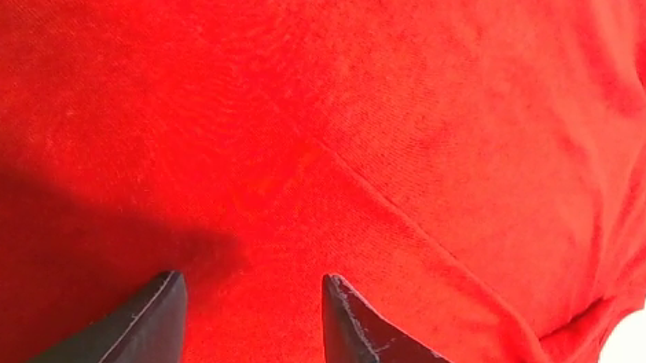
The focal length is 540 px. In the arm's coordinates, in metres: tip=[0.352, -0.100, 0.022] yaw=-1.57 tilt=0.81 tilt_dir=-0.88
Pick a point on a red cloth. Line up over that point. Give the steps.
Red cloth: pixel (260, 79)
Where the gripper would land: (225, 269)
Error right in the image ≈ 0.016 m
Error up in the image ≈ 0.053 m
Image right, in the arm's axes = (cos(yaw), sin(yaw)) = (cos(-1.57), sin(-1.57)) = (0.001, -1.000)
Image up, in the arm's axes = (-sin(yaw), cos(yaw)) = (1.000, 0.001)
Move = error right * image right + error up * image up = 0.016 * (0.001, -1.000) + 0.053 * (1.000, 0.001) = (0.053, -0.016) m
New position = tip + move = (0.352, -0.100) + (0.053, -0.016) = (0.405, -0.116) m
Length of the move = sqrt(0.053^2 + (-0.016)^2) = 0.055 m
Lined up already (within 0.02 m)? 0.055 >= 0.02, so no
